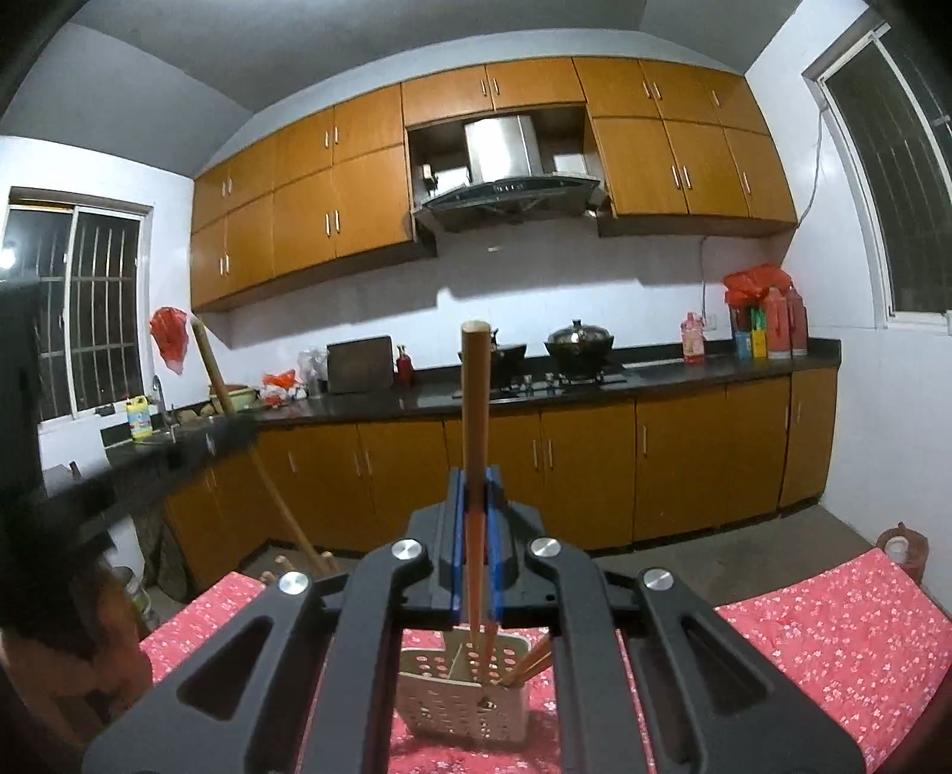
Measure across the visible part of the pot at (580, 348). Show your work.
Actual size ≈ 27.7 cm
Opposite edges: (556, 365), (609, 333)
Size in pixels = √((609 − 556)² + (365 − 333)²) = 62 px
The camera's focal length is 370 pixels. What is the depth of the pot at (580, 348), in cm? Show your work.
Depth = focal length × actual size / size in pixels = 370 × 27.7 / 62 = 165.3 cm
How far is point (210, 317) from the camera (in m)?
2.03
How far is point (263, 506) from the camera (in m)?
1.66
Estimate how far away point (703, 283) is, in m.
1.68
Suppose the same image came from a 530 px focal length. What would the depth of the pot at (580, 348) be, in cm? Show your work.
Depth = focal length × actual size / size in pixels = 530 × 27.7 / 62 = 236.8 cm
